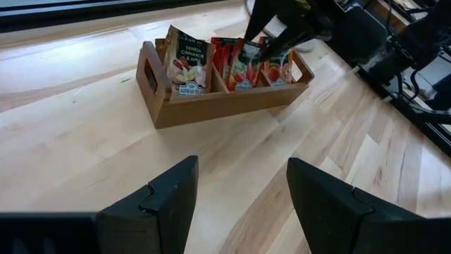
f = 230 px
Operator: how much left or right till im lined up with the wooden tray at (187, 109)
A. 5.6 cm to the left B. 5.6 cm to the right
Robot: A. 5.6 cm to the left
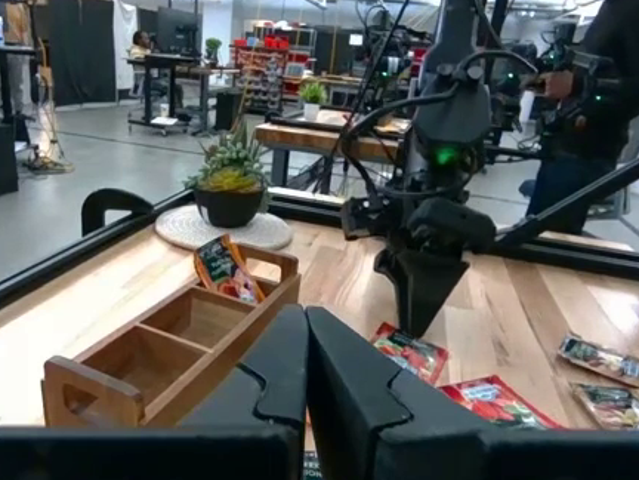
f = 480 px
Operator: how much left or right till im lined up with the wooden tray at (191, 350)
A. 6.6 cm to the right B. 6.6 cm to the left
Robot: B. 6.6 cm to the left
